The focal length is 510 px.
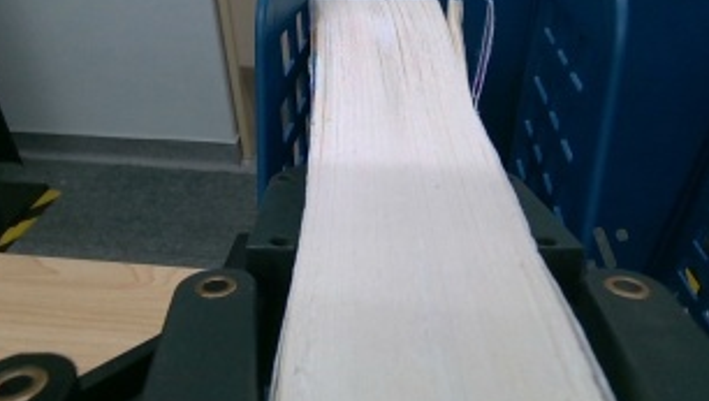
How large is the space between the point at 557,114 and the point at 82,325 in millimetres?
363

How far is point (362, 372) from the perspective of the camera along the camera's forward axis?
63 mm

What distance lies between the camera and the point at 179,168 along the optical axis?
158.1 centimetres

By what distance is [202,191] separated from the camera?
148.7 cm

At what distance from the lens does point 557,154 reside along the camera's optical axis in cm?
15.2

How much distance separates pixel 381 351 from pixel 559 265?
32 mm

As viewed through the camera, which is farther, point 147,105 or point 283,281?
point 147,105

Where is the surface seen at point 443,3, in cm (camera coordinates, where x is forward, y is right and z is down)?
(19.1, 3.4, -7.6)

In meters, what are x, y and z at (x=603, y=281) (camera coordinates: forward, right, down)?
(0.074, 0.036, 0.012)

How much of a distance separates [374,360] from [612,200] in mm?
209

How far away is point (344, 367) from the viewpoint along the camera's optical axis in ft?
0.21

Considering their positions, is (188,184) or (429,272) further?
(188,184)

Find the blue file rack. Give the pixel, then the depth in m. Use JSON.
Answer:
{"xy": [573, 77], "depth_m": 0.141}

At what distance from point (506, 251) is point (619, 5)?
2.80 inches

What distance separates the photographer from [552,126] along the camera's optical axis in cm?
15.9

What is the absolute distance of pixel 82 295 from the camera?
0.40m

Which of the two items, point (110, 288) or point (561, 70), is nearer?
point (561, 70)

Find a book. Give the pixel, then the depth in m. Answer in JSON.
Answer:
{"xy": [413, 242], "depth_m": 0.079}

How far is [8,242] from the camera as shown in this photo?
1324 millimetres
